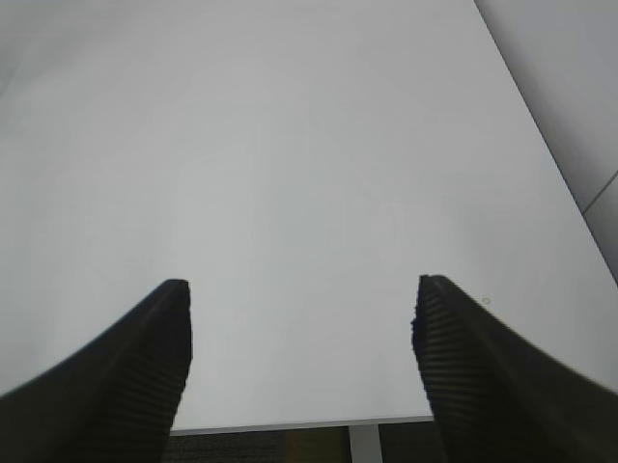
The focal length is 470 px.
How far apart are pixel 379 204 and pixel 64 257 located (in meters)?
0.279

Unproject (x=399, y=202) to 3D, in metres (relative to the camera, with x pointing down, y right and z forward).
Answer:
(-0.011, 0.080, 0.431)

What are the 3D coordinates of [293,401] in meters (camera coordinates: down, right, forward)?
(0.132, -0.013, 0.333)

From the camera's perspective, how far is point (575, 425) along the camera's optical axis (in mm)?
62

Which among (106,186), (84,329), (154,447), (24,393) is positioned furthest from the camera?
(106,186)

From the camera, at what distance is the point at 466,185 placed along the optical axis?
0.438 metres

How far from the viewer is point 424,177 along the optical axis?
1.466 feet

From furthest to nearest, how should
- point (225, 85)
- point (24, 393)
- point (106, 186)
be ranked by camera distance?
point (225, 85) > point (106, 186) > point (24, 393)

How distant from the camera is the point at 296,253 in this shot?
15.92 inches

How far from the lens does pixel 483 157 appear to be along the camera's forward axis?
0.457m

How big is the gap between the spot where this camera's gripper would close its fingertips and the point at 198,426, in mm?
249

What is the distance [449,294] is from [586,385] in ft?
0.112

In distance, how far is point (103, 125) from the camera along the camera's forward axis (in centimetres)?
50.9

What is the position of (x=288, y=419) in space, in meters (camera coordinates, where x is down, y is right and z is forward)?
(0.141, -0.016, 0.328)

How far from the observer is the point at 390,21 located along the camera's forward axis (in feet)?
1.975

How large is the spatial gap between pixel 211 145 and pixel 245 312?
0.629 ft

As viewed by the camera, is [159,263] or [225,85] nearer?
[159,263]

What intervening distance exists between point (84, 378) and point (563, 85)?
0.523 m

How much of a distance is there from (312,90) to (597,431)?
0.500 meters

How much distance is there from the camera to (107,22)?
628 millimetres

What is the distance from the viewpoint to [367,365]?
345 millimetres

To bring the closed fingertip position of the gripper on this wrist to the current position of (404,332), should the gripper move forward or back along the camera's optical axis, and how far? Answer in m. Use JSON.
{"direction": "forward", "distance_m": 0.237}

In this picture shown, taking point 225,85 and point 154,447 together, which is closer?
point 154,447

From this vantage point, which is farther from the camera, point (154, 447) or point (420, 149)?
point (420, 149)

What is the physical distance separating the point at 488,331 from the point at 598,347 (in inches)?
12.46

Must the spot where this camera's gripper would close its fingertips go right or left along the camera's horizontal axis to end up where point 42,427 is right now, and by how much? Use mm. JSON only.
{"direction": "left", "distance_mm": 34}

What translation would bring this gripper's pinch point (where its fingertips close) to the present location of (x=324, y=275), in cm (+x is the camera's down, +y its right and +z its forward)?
(2.5, 1.2, 26.9)
